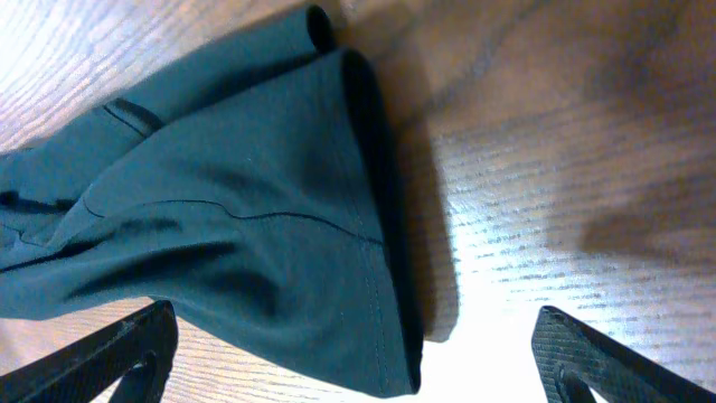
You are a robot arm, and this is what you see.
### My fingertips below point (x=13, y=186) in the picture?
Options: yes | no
yes

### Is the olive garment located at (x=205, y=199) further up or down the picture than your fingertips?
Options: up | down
up

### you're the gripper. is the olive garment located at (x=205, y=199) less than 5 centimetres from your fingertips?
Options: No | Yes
No

